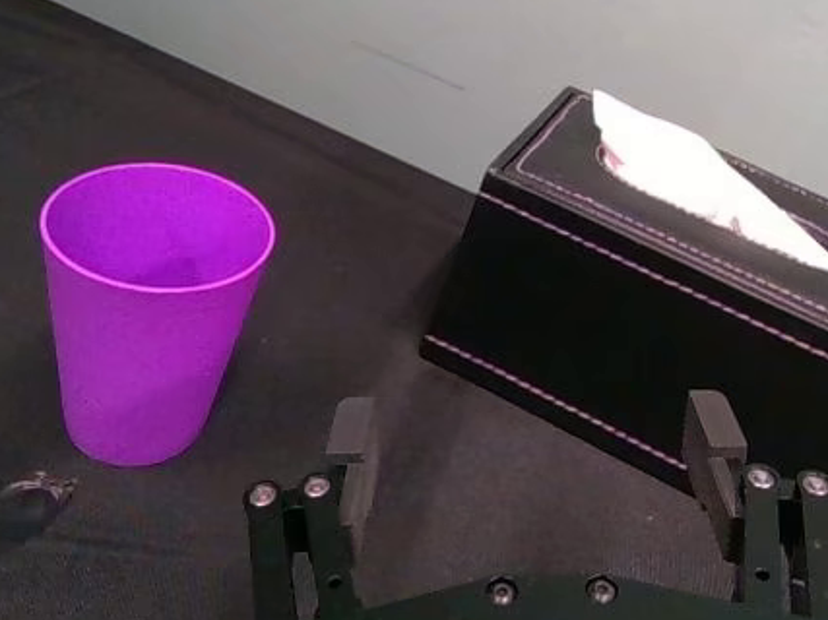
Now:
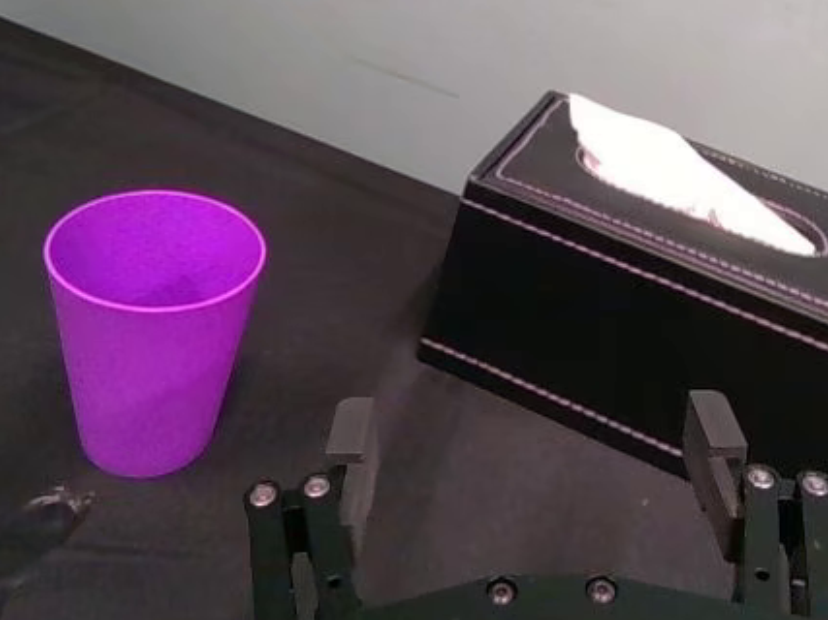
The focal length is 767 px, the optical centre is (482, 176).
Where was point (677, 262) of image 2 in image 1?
[700, 270]
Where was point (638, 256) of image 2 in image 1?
[660, 262]
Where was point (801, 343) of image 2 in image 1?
[826, 362]
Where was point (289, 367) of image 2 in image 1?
[287, 356]
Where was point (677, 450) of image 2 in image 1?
[683, 463]
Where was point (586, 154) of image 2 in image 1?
[607, 153]
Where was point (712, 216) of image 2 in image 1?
[735, 224]
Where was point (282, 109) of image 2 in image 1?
[283, 91]
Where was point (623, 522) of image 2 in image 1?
[627, 537]
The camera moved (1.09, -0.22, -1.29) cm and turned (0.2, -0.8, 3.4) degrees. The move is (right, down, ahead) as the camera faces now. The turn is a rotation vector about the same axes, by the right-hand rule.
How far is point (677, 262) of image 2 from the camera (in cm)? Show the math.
In image 1: (700, 270)
Lens distortion: small
With the camera's turn undone = (700, 270) rotated by (-0.2, 0.8, -3.4) degrees = (717, 260)
Parallax in x = 717 - 677 = 40 px
Pixels from centre = 717 - 482 = 235 px
Depth = (focal length × move right - pixels from centre × move ahead) / parallax = (767 × 1.09 - 235 × (-1.29)) / 40 = (836.03 - (-303.15)) / 40 = 1139.18 / 40 = 28.5 cm
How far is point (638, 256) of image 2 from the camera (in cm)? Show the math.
In image 1: (660, 262)
Lens distortion: small
With the camera's turn undone = (660, 262) rotated by (-0.2, 0.8, -3.4) degrees = (676, 254)
Parallax in x = 676 - 638 = 38 px
Pixels from centre = 676 - 482 = 194 px
Depth = (focal length × move right - pixels from centre × move ahead) / parallax = (767 × 1.09 - 194 × (-1.29)) / 38 = (836.03 - (-250.26)) / 38 = 1086.29 / 38 = 28.6 cm
